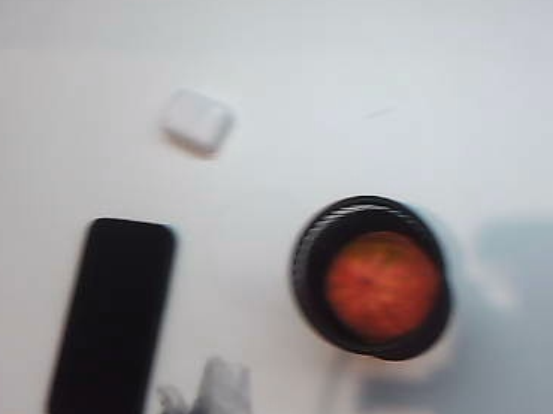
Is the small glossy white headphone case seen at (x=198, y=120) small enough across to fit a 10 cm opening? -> yes
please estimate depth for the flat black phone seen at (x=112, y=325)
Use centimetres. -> 52.9 cm
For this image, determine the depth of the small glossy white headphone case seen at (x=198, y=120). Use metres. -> 0.558 m
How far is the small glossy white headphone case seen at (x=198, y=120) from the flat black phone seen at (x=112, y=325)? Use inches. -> 6.9 in
